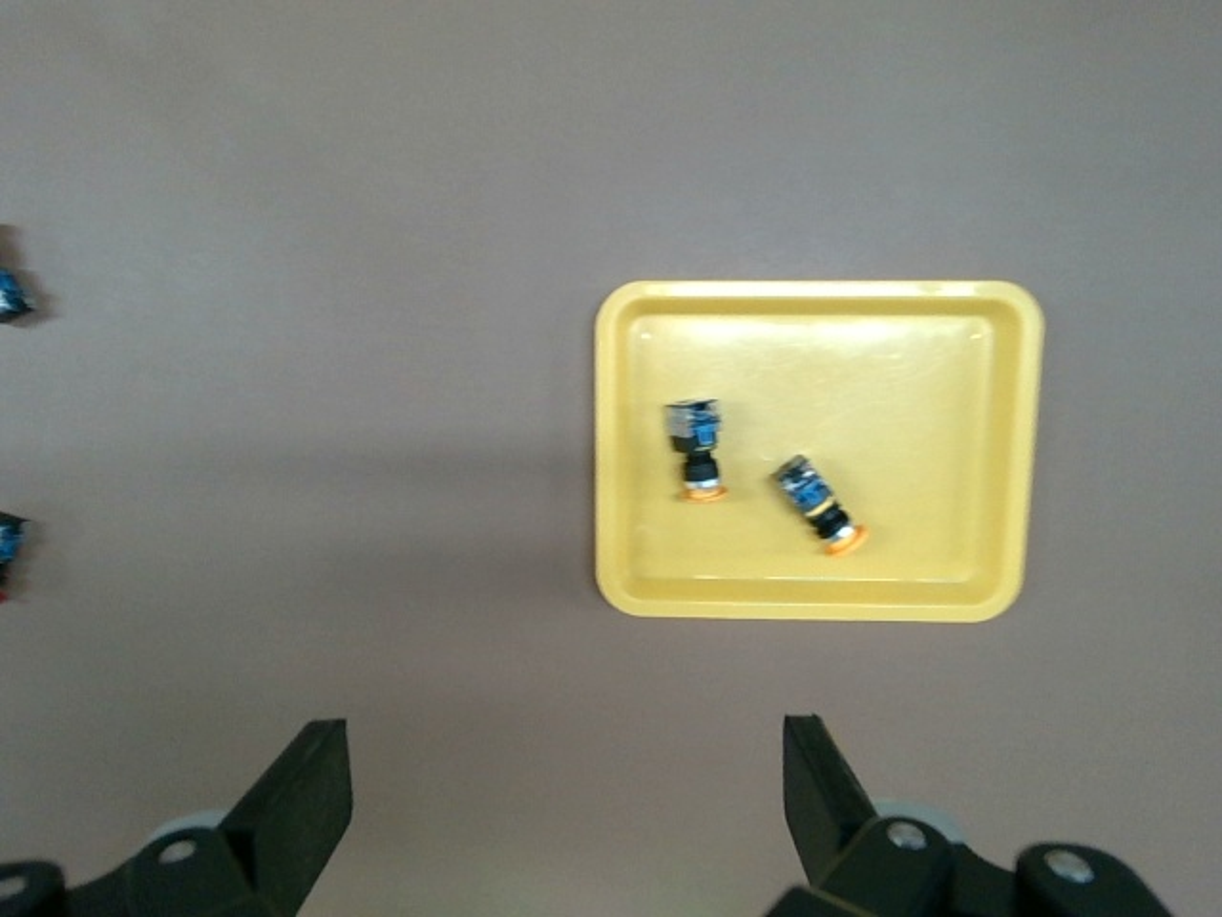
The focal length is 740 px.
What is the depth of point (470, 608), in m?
0.63
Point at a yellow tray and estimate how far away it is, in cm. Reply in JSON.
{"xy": [902, 386], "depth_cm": 58.3}
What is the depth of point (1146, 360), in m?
0.57
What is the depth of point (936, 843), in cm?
10.3
